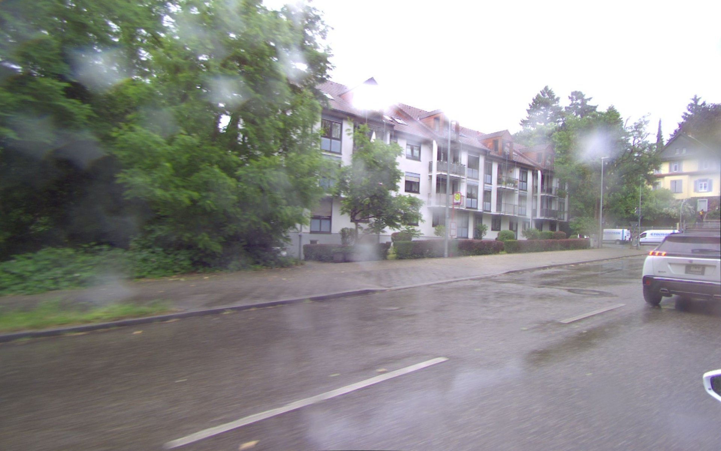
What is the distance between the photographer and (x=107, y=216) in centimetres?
1314

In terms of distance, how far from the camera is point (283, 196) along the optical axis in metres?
11.8

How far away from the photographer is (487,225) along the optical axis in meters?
39.8

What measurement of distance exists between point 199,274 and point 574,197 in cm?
4196

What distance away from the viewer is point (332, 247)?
19375 mm

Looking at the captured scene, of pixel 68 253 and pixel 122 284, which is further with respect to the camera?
pixel 68 253

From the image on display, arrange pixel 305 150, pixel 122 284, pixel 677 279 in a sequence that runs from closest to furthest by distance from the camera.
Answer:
pixel 677 279
pixel 122 284
pixel 305 150

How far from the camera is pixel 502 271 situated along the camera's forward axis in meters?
13.3

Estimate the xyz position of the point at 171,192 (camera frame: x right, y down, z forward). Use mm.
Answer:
(-5051, -900, 9714)

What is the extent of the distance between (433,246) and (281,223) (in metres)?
9.47

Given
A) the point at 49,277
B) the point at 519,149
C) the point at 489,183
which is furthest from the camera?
the point at 519,149

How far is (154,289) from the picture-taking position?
7.50m

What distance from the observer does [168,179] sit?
1002cm

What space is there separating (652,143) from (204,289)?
43021 mm

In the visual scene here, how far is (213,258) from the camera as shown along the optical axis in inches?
464

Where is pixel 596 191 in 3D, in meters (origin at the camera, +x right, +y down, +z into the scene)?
(25.76, -3.88, 40.80)

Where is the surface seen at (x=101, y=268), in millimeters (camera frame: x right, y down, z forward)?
(-6674, 984, 9447)

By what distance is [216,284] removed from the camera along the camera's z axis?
814 centimetres

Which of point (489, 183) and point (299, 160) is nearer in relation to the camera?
point (299, 160)

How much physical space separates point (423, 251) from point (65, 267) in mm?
14271

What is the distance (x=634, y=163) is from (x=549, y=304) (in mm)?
40671

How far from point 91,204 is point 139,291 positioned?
8.35 metres

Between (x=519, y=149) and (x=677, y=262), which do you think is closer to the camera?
(x=677, y=262)
